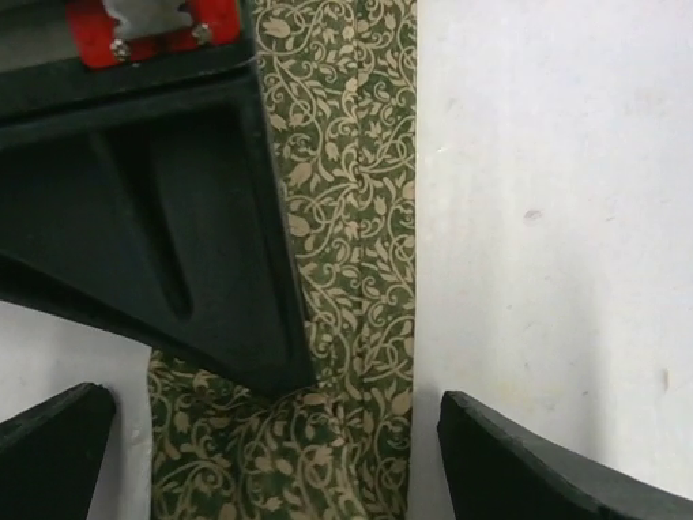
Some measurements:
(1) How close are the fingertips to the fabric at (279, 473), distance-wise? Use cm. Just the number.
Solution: 2.7
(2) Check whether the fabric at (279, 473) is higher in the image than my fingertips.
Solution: no
